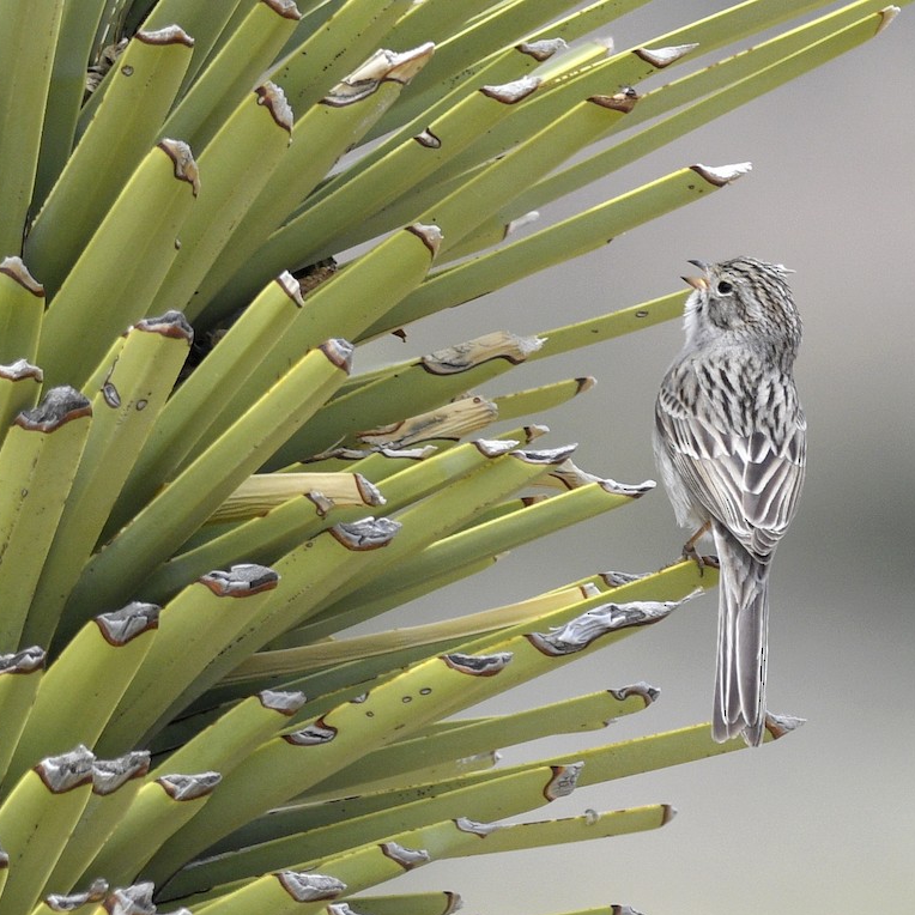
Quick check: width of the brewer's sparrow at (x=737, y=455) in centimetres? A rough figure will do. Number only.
4
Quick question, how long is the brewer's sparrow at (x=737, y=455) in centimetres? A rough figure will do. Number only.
13
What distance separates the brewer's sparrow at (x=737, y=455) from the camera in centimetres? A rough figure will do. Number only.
60
